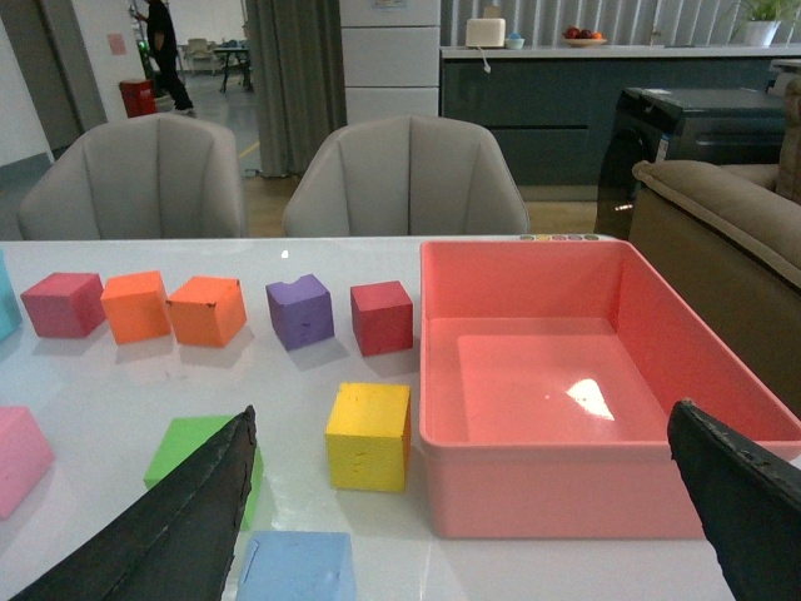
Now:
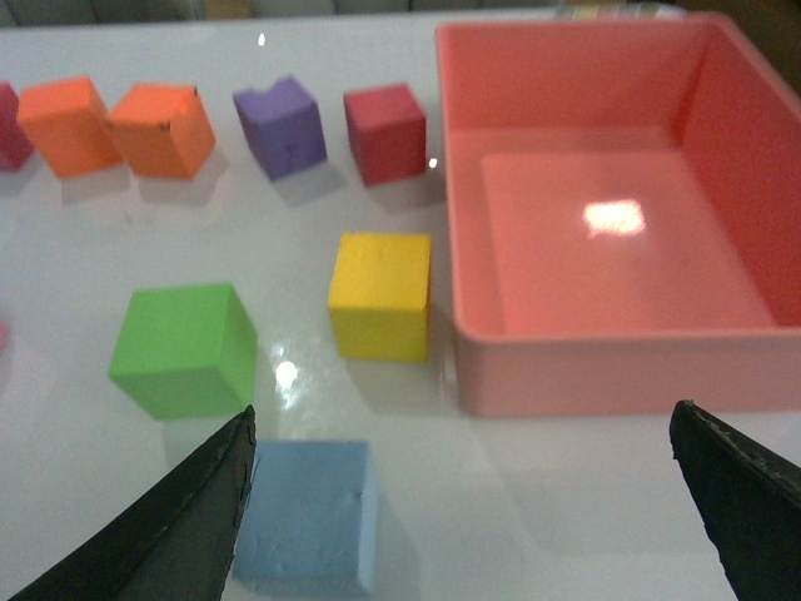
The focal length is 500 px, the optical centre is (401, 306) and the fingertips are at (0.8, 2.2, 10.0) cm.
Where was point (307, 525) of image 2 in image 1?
[293, 596]
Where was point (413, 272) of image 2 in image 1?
[395, 411]
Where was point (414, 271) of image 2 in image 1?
[396, 410]
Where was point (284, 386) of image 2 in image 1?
[282, 509]
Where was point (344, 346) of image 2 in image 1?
[336, 475]
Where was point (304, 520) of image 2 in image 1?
[291, 592]
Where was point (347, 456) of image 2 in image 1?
[330, 543]
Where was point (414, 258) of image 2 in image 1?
[397, 401]
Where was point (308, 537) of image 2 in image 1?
out of view
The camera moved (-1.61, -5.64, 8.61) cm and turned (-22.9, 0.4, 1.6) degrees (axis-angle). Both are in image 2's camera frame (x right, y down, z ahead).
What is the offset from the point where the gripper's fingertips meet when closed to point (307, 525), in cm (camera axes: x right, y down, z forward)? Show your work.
Same point in image 1: (293, 596)
Lens distortion: small
Corrected for the turn = (293, 596) rotated by (22.9, -0.4, -1.6) degrees = (308, 372)
Shift in y = 372 - 525 = -153 px
Pixels from centre = 372 - 306 = 66 px
Depth = (focal length * move down - pixels from centre * move ahead) / shift = (500 * (-5.64) - 66 * 8.61) / (-153) = (-2820 - 568.26) / (-153) = -3388.26 / (-153) = 22.1 cm
Right of the camera = (x - centre x) * depth / focal length = (307 - 401) * 22.1 / 500 = -4.2 cm
Down from the camera = (y - centre y) * depth / focal length = (525 - 306) * 22.1 / 500 = 9.7 cm
Offset = (right, down, depth) - fingertips = (-4.2, 9.7, 22.1) - (0.8, 2.2, 10.0) = (-5.0, 7.5, 12.1) cm
Is that point where the fingertips would close? no
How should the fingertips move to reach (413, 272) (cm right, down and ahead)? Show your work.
Same point in image 1: (395, 411)
Lens distortion: small
Corrected for the turn = (395, 411) rotated by (22.9, -0.4, -1.6) degrees = (392, 209)
Shift in y = 209 - 272 = -63 px
Pixels from centre = 209 - 306 = -97 px
Depth = (focal length * move down - pixels from centre * move ahead) / shift = (500 * (-5.64) - (-97) * 8.61) / (-63) = (-2820 - (-835.17)) / (-63) = -1984.83 / (-63) = 31.5 cm
Right of the camera = (x - centre x) * depth / focal length = (413 - 401) * 31.5 / 500 = 0.8 cm
Down from the camera = (y - centre y) * depth / focal length = (272 - 306) * 31.5 / 500 = -2.1 cm
Offset = (right, down, depth) - fingertips = (0.8, -2.1, 31.5) - (0.8, 2.2, 10.0) = (0.0, -4.3, 21.5) cm
Is that point where the fingertips would close? no
